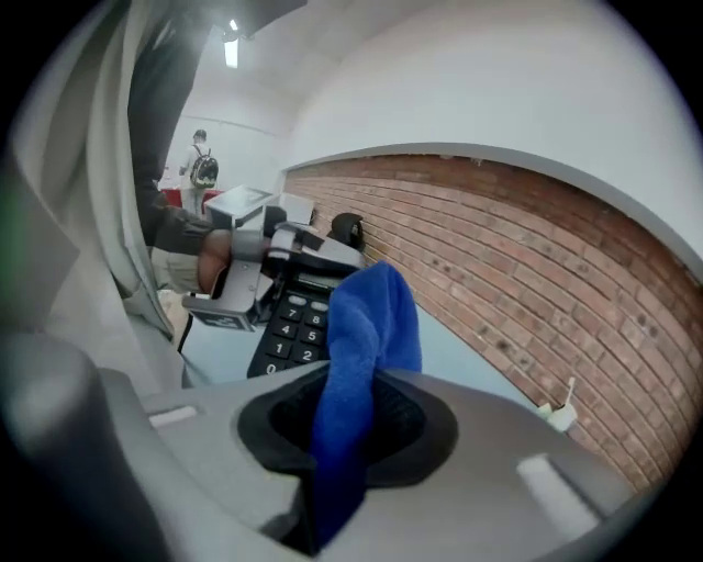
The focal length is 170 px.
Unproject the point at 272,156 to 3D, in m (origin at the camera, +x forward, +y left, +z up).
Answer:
(2.827, 1.678, 2.626)

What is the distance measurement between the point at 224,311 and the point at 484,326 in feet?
2.38

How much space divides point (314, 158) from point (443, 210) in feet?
5.12

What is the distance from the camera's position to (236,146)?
242.0 centimetres

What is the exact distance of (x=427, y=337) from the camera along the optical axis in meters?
0.54

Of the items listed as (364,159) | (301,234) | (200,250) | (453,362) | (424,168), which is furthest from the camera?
(364,159)

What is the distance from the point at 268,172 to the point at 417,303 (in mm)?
3853

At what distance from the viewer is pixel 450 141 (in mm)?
463

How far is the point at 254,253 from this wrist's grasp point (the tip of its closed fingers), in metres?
0.11

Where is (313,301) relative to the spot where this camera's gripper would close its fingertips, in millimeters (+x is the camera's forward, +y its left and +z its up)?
(60, 33, 32)

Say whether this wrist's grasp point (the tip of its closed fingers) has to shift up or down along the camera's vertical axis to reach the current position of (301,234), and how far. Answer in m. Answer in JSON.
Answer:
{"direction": "up", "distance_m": 0.102}

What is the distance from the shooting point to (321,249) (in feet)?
0.55

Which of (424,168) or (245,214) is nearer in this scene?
(245,214)

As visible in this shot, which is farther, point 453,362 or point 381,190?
point 381,190

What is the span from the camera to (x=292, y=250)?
0.518 ft

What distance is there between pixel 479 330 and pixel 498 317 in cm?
8.6

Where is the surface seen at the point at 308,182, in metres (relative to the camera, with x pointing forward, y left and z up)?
(2.004, 0.597, 1.318)

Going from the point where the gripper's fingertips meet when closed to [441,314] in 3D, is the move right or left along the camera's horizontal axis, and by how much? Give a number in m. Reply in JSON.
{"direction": "right", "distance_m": 0.383}

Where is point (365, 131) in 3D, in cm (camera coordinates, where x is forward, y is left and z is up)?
(87.0, -8.2, 98.1)

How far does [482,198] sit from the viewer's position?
51.1 cm

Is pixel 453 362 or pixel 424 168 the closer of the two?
pixel 453 362

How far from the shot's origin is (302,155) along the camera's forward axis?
189.1 cm

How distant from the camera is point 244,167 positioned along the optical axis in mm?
2675

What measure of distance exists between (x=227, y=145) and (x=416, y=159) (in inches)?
153.38

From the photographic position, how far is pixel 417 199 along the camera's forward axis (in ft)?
2.46

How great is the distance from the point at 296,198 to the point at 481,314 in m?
1.76

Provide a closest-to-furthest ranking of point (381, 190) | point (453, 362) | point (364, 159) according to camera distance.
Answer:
point (453, 362) < point (381, 190) < point (364, 159)
